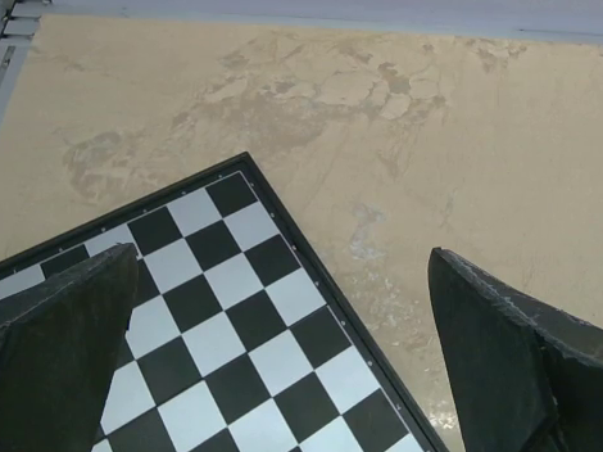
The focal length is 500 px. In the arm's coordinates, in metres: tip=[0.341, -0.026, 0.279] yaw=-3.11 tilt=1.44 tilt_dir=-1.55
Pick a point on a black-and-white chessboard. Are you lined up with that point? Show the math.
Black-and-white chessboard: at (237, 352)
Going straight down, the gripper lands at: (270, 404)
Gap right in the image ≈ -0.025 m
Gap up in the image ≈ 0.035 m
Image right, in the arm's axes = (cos(yaw), sin(yaw)) = (cos(-3.11), sin(-3.11)) = (-1.000, -0.032)
Image up, in the arm's axes = (-sin(yaw), cos(yaw)) = (0.032, -1.000)
Move = gap right × image right + gap up × image up = -0.025 × (-1.000, -0.032) + 0.035 × (0.032, -1.000) = (0.026, -0.034) m
Goal = tip + move = (0.341, -0.026) + (0.026, -0.034) = (0.367, -0.060) m
Length of the move = √(0.026² + (-0.034)²) = 0.043 m
Lined up (within 0.02 m)? 0.043 ≥ 0.02, so no
